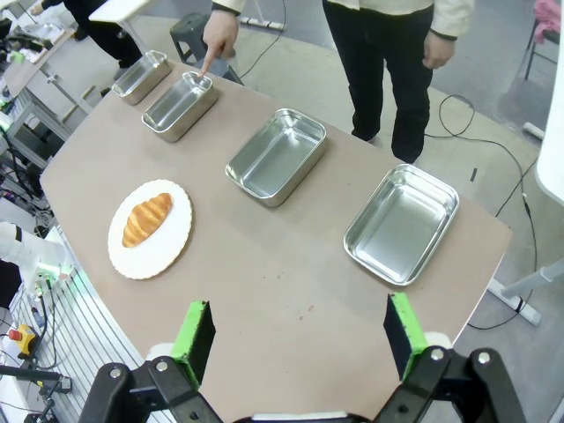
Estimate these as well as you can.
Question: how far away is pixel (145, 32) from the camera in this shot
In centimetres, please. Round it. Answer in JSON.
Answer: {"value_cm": 298}

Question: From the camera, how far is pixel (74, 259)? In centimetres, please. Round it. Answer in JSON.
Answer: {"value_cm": 87}

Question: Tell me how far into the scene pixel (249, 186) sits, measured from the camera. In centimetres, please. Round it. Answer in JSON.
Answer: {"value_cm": 63}

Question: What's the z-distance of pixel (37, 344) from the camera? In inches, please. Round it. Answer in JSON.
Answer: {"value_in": 30}

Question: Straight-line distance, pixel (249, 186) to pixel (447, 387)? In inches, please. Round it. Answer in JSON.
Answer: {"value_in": 22}

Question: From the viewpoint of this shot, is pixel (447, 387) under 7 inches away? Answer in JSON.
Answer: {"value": true}

